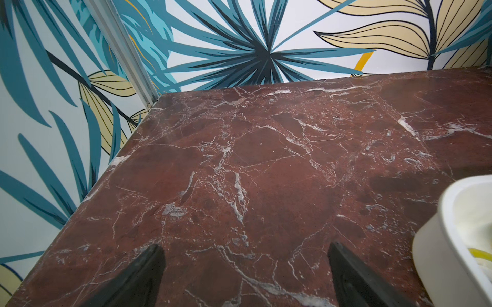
Prompt: Give the lateral move that would center the gripper on the white storage box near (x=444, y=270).
A) left: 0.130 m B) right: 0.130 m
Response: B)

Prompt: What's the image-vertical offset of the white storage box from the gripper's line in the wrist camera?
A) down: 0.027 m B) up: 0.027 m
Response: A)

Prompt: Distance the end effector must still advance to draw even with the white storage box?
Response: 0.005 m

